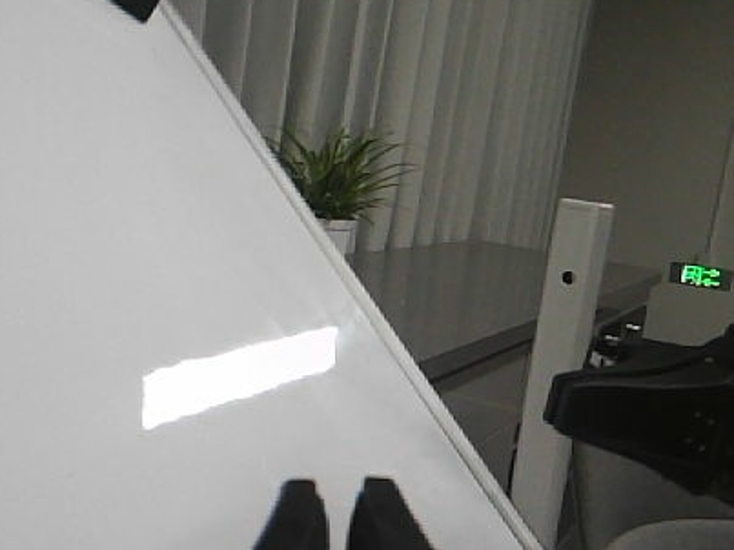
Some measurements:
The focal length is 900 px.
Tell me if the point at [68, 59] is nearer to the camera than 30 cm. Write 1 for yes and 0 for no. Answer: 0
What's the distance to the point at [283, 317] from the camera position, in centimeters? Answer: Looks like 63.5 cm.
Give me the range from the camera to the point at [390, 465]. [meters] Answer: 0.618 m.
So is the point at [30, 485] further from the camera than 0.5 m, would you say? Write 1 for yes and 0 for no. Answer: 0
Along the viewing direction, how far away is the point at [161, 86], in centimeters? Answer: 70.4 cm.
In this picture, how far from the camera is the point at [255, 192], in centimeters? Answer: Depth: 72.0 cm.
